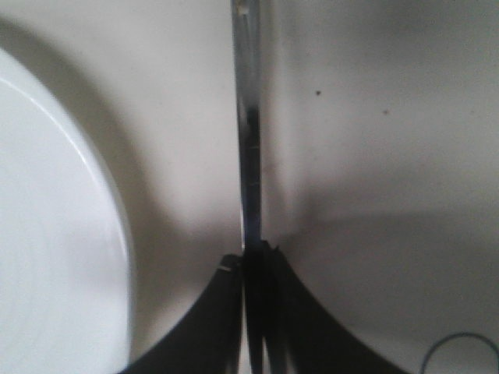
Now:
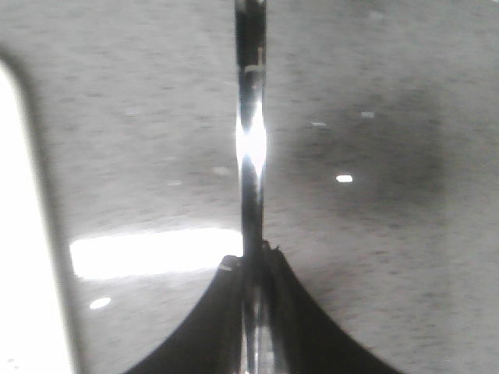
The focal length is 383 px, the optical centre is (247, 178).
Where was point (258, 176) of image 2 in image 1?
moved
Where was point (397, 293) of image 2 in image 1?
out of view
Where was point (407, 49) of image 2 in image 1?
out of view
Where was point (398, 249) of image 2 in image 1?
out of view
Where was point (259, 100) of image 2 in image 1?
moved
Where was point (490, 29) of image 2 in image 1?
out of view
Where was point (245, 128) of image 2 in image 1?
moved
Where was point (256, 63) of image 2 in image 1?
moved
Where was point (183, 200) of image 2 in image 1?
out of view
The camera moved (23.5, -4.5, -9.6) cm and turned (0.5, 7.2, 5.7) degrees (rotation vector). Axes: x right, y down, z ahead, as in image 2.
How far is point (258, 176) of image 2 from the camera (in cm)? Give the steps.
In image 1: it moved, so can't triangulate
Estimated depth: about 9.6 cm
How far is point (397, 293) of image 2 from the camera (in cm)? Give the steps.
In image 1: out of view, so can't triangulate
Estimated depth: about 21.8 cm
